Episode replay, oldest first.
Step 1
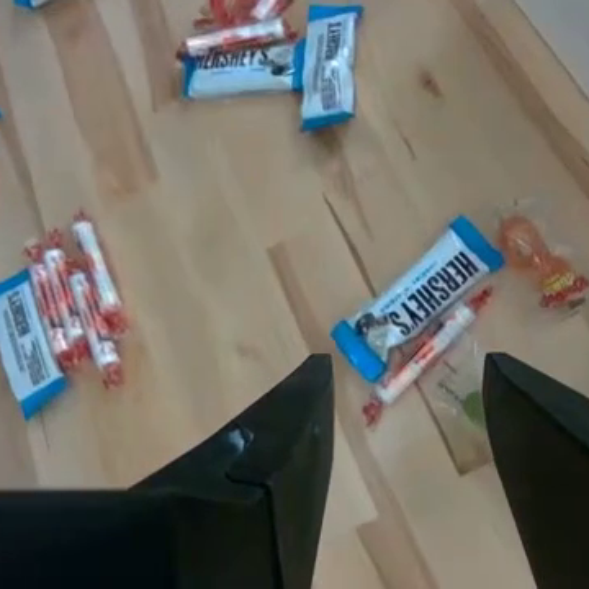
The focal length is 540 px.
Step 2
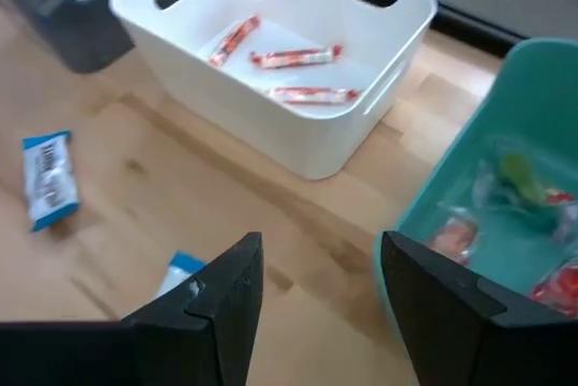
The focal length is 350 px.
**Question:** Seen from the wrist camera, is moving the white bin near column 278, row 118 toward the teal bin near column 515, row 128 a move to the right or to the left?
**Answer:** right

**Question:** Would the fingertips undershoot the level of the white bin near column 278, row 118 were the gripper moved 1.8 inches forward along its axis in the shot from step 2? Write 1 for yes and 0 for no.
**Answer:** 1

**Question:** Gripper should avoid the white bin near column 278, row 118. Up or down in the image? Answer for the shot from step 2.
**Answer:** down

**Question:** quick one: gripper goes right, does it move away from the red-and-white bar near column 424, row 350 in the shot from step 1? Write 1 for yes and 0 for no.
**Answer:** 0

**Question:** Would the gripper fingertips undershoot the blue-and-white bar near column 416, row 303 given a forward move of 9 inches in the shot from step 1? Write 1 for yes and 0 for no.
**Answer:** 0

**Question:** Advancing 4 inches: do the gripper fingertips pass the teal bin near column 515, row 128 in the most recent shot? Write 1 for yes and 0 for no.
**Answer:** 0

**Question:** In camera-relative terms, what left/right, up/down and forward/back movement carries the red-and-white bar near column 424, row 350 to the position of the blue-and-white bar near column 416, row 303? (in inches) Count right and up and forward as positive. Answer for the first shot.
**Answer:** -0.1, 0.9, 0.2

